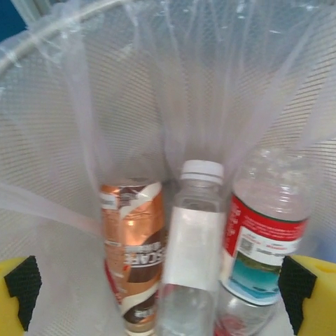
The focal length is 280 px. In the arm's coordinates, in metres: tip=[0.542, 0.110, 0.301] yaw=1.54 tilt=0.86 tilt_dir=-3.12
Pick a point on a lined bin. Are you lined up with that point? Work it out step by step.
Lined bin: pixel (19, 139)
Going straight down, the gripper lands at: (171, 281)
Gap right in the image: about -0.078 m
Gap up in the image: about 0.072 m
Image right, in the arm's axes = (cos(yaw), sin(yaw)) = (cos(1.54), sin(1.54)) = (0.031, 1.000)
Image up, in the arm's axes = (-sin(yaw), cos(yaw)) = (-1.000, 0.031)
Move = gap right * image right + gap up * image up = -0.078 * (0.031, 1.000) + 0.072 * (-1.000, 0.031) = (-0.074, -0.076) m
Target = tip + move = (0.542, 0.110) + (-0.074, -0.076) = (0.468, 0.034) m
Distance to move = sqrt((-0.074)^2 + (-0.076)^2) = 0.106 m
Lined up (within 0.02 m)? 0.106 >= 0.02, so no
